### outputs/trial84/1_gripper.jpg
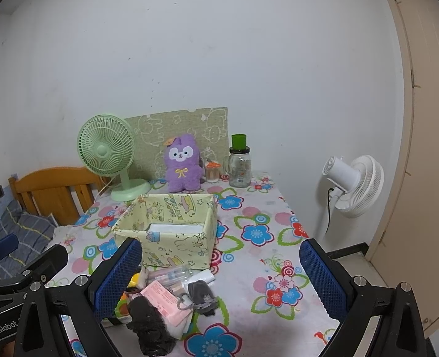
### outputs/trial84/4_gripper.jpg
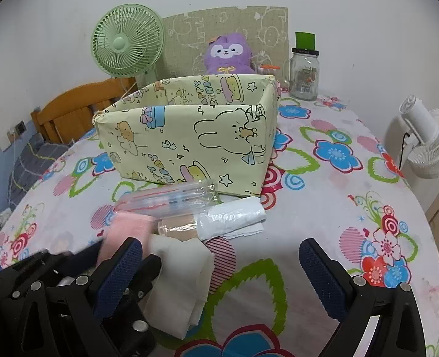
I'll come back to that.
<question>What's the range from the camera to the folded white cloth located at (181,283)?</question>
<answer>about 10.8 cm</answer>
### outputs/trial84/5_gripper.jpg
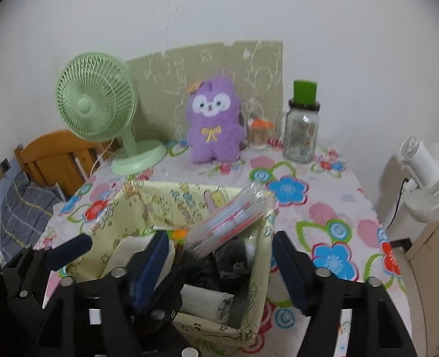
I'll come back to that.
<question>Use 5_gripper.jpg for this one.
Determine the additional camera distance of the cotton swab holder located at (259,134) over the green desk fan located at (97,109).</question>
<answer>about 14.5 cm</answer>
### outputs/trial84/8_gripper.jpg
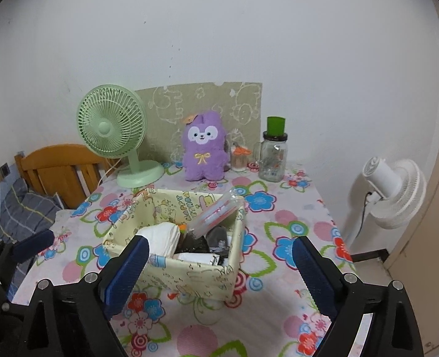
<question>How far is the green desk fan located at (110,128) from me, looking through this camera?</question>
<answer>about 41.6 cm</answer>
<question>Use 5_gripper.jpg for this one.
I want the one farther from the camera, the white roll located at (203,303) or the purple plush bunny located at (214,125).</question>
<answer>the purple plush bunny</answer>
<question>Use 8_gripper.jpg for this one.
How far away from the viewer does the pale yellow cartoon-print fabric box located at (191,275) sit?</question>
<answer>about 21.4 cm</answer>
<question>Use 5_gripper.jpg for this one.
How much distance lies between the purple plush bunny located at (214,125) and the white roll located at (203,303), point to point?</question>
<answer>about 36.0 cm</answer>
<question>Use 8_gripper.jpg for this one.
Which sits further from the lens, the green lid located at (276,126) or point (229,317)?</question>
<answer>the green lid located at (276,126)</answer>
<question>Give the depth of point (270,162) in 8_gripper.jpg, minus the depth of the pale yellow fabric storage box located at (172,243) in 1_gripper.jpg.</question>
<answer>20.8 cm</answer>
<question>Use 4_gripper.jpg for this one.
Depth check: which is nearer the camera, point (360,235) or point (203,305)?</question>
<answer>point (203,305)</answer>
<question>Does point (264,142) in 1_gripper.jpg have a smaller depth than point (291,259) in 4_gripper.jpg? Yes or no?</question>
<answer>no</answer>
